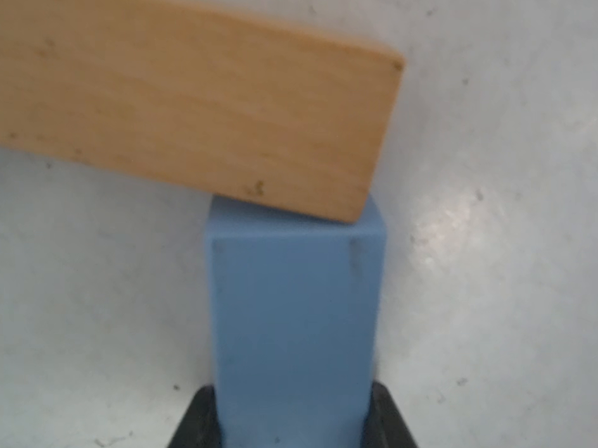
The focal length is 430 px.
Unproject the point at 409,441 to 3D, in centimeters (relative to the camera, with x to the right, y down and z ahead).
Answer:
(1.9, 3.5, 8.0)

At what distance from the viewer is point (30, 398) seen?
0.348 feet

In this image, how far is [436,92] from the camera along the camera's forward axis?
0.070m

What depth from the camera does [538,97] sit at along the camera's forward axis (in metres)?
0.070

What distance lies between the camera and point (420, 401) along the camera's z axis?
104mm

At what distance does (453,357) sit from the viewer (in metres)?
0.098

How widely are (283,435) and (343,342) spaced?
24 millimetres

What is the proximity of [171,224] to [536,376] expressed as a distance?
3.36 inches

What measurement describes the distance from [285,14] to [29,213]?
61 mm

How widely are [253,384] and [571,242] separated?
0.065 meters

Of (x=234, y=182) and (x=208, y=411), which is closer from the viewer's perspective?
(x=234, y=182)

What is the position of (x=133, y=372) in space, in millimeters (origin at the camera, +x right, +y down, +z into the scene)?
(-38, 31, 102)

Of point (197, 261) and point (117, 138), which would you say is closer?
point (117, 138)

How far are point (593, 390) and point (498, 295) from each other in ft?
0.116

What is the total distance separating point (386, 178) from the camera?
0.257 ft

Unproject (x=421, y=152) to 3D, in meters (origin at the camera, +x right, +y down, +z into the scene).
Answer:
(0.022, -0.012, 0.076)

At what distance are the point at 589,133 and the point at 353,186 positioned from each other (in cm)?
4.5

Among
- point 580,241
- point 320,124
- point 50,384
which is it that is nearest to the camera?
point 320,124

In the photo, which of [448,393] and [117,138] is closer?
[117,138]

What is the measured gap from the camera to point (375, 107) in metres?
0.058

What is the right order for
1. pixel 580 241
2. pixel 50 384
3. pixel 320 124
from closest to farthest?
pixel 320 124 < pixel 580 241 < pixel 50 384

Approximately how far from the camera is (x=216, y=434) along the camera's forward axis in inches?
3.42

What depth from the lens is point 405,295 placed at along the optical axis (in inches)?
3.57
